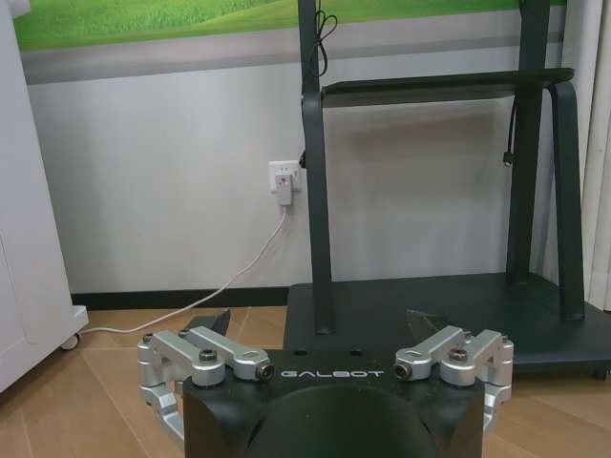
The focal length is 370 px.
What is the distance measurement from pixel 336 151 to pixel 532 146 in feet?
1.584

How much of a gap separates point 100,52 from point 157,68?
0.526 ft

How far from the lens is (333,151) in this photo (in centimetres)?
104.4

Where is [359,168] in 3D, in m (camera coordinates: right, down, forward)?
(0.165, -0.179, 1.052)

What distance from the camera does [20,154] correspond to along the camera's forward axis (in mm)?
781

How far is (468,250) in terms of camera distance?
3.570ft

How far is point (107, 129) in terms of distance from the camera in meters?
1.064

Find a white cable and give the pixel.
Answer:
[250,266]

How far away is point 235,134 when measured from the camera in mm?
1048

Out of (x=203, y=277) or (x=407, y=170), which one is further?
(x=203, y=277)

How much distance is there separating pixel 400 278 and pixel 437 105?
1.595 feet

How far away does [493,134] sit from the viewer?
1011 mm

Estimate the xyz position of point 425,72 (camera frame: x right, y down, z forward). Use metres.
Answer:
(0.327, -0.419, 0.978)

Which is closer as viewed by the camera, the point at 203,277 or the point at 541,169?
the point at 541,169

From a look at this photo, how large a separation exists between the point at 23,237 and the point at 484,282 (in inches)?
43.68

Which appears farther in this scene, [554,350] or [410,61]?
[410,61]

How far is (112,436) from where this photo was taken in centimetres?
66.0

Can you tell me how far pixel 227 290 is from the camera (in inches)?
45.39
